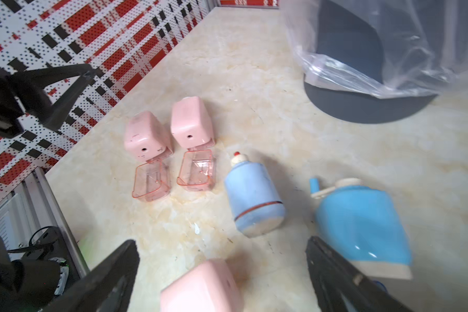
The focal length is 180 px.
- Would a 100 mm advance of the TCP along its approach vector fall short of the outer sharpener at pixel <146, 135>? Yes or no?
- yes
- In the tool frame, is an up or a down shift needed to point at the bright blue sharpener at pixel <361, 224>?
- Go down.
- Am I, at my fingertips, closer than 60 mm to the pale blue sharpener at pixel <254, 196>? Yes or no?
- no
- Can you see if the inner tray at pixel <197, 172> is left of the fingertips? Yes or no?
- yes
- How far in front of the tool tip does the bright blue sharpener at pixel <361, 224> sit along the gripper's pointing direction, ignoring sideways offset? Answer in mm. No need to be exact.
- Something like 49 mm.
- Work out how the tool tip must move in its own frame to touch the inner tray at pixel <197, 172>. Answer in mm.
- In the gripper's own frame, the offset from the fingertips to the inner tray at pixel <197, 172> is 44 mm left, 84 mm down and 208 mm forward.
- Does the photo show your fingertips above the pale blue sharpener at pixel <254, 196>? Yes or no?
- No.
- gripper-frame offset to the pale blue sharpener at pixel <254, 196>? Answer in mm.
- Move the gripper 34 mm right, 31 mm down and 82 mm forward.
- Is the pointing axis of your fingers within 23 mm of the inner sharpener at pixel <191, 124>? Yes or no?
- no
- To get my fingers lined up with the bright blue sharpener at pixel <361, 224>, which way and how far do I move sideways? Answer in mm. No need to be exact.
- 122 mm right or so.
